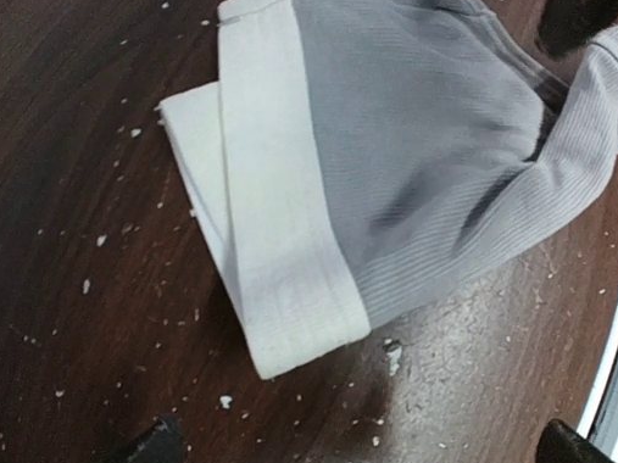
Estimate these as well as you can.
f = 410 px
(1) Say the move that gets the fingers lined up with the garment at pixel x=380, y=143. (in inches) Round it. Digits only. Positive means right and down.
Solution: [+0, -2]
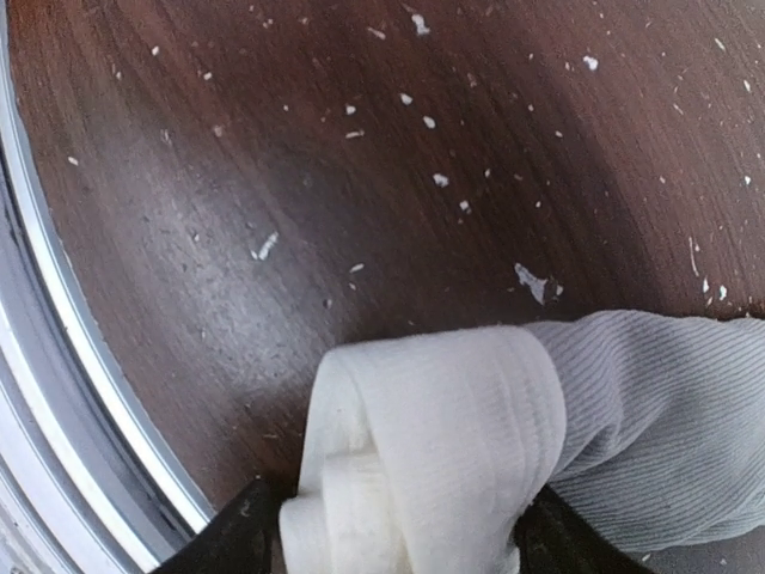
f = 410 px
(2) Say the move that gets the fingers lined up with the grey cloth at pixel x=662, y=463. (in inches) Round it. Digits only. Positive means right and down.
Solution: [+3, -1]
